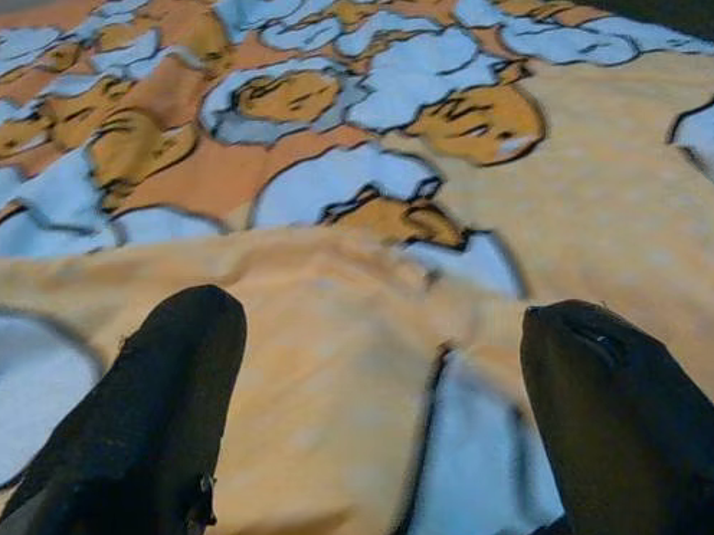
### From the camera's viewpoint, is pixel x=259, y=482 closer in than pixel x=481, y=122?
Options: No | Yes
Yes

### depth from camera for pixel x=288, y=46
Options: 101 mm | 709 mm | 370 mm | 193 mm
709 mm

### what depth is pixel x=377, y=292 at
Options: 625 mm | 2431 mm | 1233 mm | 317 mm
317 mm

### From this vantage point, how far off is pixel x=292, y=504?
Options: 117 mm | 640 mm | 207 mm | 363 mm
207 mm

### From this vantage point, how far off is pixel x=487, y=409?
Options: 257 mm | 538 mm | 1126 mm | 2360 mm
257 mm

### In this picture, how far from the camera is pixel x=282, y=511?
Options: 206 mm | 740 mm | 391 mm
206 mm

### Distance from pixel x=259, y=482 to pixel x=487, y=409?
Options: 13 mm | 26 mm | 102 mm | 51 mm
102 mm

